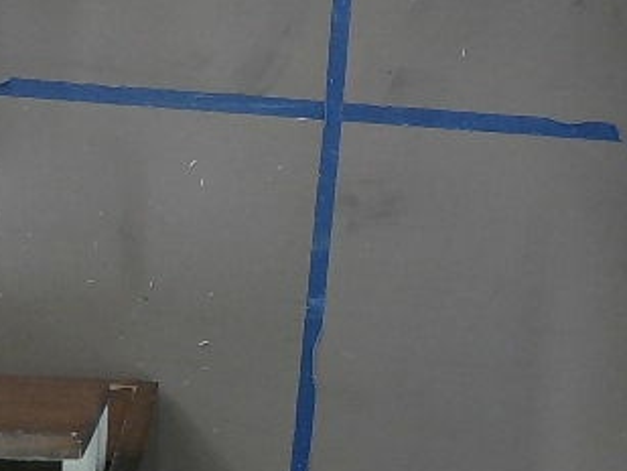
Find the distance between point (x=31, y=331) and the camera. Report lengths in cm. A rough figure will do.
About 50 centimetres.
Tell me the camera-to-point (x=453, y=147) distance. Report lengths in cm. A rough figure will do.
About 51 centimetres.
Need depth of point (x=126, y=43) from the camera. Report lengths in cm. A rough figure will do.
About 49 centimetres.
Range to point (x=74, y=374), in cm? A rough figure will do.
About 50 centimetres.
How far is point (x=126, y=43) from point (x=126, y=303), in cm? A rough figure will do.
About 14 centimetres.
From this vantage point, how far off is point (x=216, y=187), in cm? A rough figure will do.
About 50 centimetres.
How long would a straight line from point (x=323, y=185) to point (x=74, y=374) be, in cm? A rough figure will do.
About 17 centimetres.
